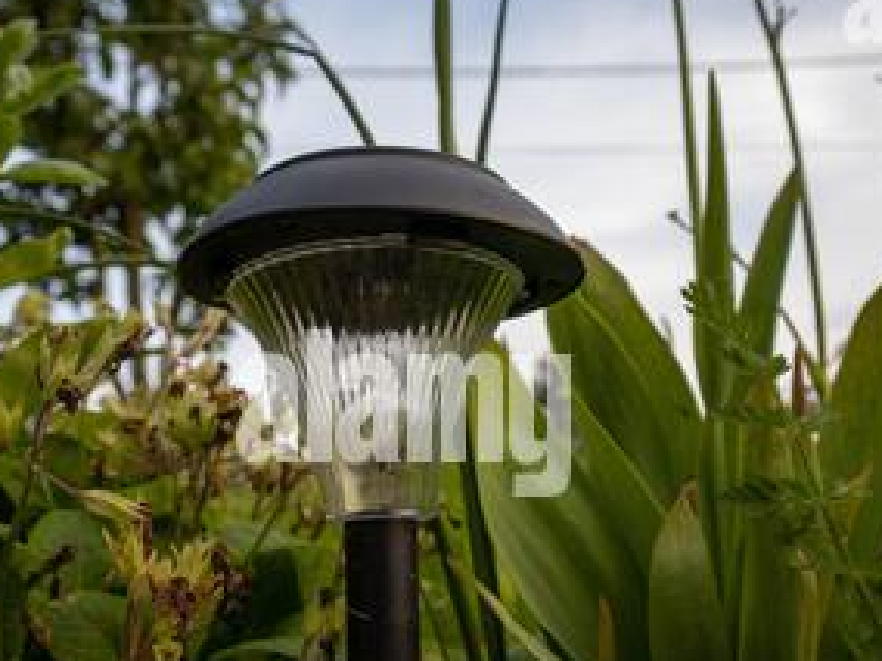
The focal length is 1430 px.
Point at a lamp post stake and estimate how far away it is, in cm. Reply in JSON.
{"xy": [383, 631], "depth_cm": 43.9}
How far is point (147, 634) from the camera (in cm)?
40.6
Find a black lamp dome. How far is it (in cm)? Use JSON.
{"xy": [377, 212], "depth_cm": 40.7}
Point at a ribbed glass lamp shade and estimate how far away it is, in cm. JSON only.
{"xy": [374, 355], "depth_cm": 45.6}
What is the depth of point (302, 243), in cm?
43.2
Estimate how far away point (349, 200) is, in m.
0.40
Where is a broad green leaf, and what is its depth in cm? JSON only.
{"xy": [858, 470], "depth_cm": 54.9}
